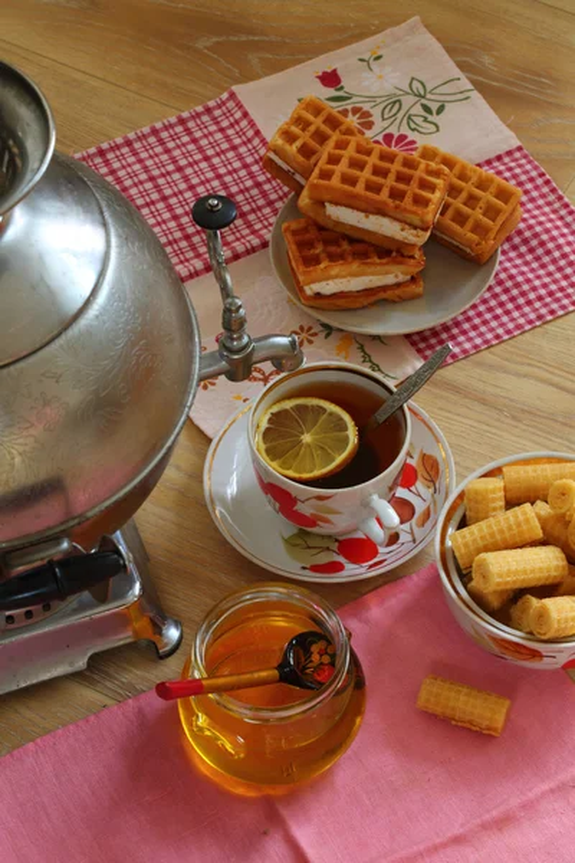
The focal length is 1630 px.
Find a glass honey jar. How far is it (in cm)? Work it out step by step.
Location: (273, 711)
Endpoints: (262, 793), (282, 584)
Apparent size = sqrt((282 - 262)^2 + (793 - 584)^2) = 210 px
Actual size ≈ 11.6 cm
Depth = focal length * actual size / apparent size = 1630 * 11.6 / 210 = 90.0 cm
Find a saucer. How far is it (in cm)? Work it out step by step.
Location: (325, 550)
Endpoints: (210, 512), (443, 504)
Apparent size = sqrt((443 - 210)^2 + (512 - 504)^2) = 233 px
Actual size ≈ 14.1 cm
Depth = focal length * actual size / apparent size = 1630 * 14.1 / 233 = 98.6 cm
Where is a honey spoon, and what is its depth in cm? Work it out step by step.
Location: (289, 669)
Endpoints: (158, 695), (334, 655)
Apparent size = sqrt((334 - 158)^2 + (695 - 655)^2) = 180 px
Actual size ≈ 9.9 cm
Depth = focal length * actual size / apparent size = 1630 * 9.9 / 180 = 89.7 cm
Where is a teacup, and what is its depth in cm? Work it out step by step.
Location: (334, 498)
Endpoints: (319, 363), (347, 532)
Apparent size = sqrt((347 - 319)^2 + (532 - 363)^2) = 171 px
Actual size ≈ 9.9 cm
Depth = focal length * actual size / apparent size = 1630 * 9.9 / 171 = 94.4 cm
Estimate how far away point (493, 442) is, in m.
1.03
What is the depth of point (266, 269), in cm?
112.4
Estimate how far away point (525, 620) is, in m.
0.89
